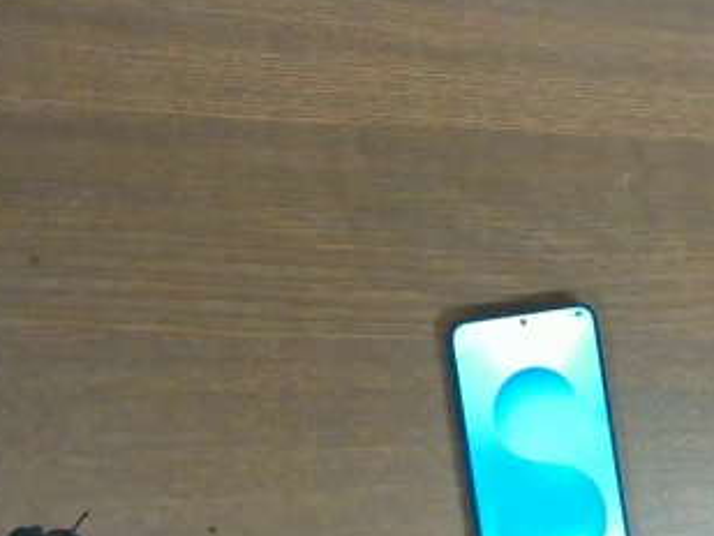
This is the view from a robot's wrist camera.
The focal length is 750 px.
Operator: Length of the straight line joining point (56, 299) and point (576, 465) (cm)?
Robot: It comes to 25.5 centimeters.
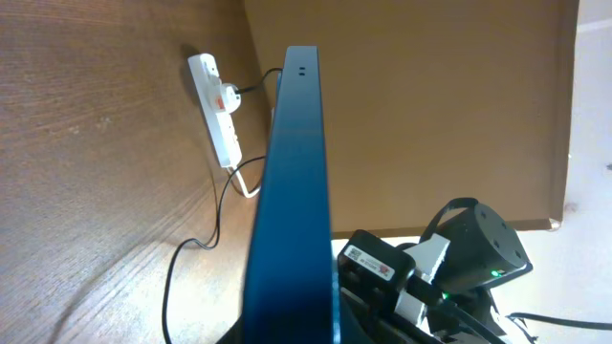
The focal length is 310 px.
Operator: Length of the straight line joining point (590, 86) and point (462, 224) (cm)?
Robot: It comes to 168.8 centimeters.
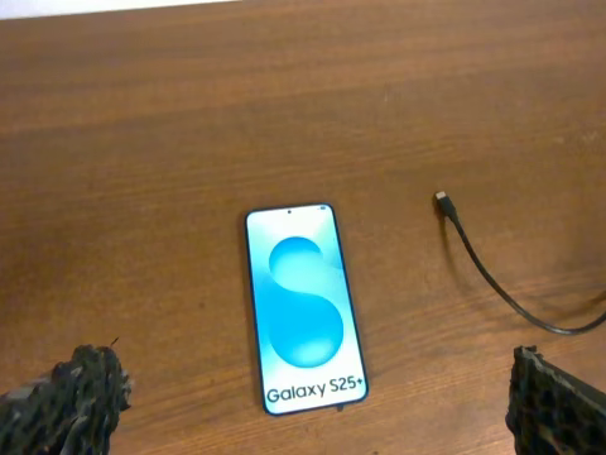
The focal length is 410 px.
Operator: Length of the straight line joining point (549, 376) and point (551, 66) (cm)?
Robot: It comes to 49.2 centimeters.
